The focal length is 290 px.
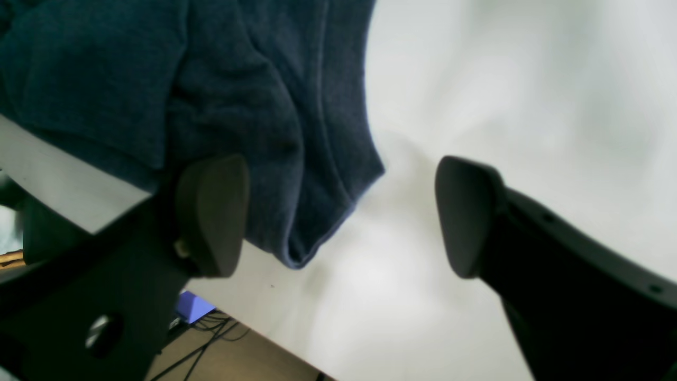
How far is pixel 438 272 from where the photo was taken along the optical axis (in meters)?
0.14

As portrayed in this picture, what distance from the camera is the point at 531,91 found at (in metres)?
0.12

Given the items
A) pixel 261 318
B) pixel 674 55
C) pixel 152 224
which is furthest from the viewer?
pixel 261 318

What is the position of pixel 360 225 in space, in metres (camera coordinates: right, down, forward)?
(0.011, 0.018, 0.151)

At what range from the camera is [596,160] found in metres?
0.12

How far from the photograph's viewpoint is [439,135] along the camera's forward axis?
0.13 meters

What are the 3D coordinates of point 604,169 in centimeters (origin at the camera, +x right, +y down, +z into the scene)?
(10.8, -0.9, 11.7)

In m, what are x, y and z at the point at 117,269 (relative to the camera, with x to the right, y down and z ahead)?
(-0.045, 0.016, 0.059)

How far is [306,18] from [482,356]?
185 millimetres

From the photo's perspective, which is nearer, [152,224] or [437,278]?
[152,224]

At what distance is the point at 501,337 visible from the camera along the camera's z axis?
142 mm

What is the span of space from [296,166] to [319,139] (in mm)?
20

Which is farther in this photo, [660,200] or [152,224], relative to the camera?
[660,200]

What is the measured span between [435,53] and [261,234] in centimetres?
10.8

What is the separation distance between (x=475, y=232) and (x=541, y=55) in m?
0.09

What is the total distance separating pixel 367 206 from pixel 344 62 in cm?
6.9

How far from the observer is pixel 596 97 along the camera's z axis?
0.11 metres

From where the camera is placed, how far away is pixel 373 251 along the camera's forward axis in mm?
152

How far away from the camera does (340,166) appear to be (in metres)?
0.14

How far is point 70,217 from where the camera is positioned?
0.22 m

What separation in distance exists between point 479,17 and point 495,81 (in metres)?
0.03

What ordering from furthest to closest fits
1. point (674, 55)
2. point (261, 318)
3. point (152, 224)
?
point (261, 318)
point (674, 55)
point (152, 224)

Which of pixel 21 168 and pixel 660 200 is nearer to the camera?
pixel 660 200
